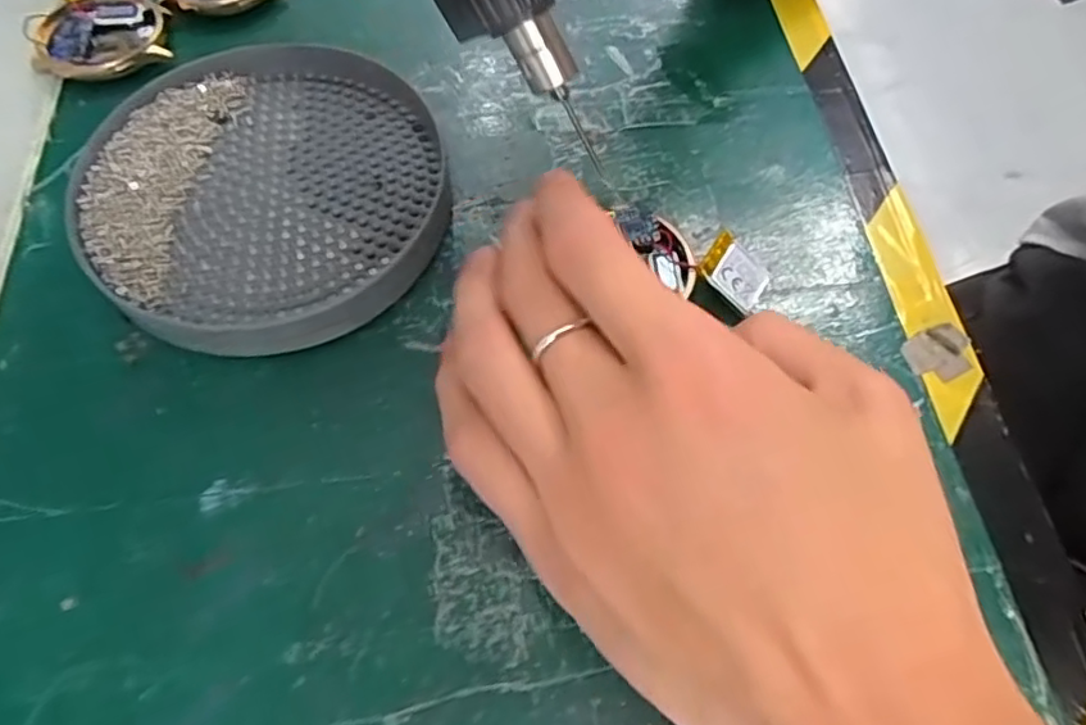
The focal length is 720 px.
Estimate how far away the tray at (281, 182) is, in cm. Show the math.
Edges: (65, 199), (453, 199)
Physical size ≈ 12.7 cm
Apparent size = 453 − 65 = 388 px
Distance from the camera = focal length × physical size ÷ apparent size = 720 × 12.7 ÷ 388 = 23.6 cm
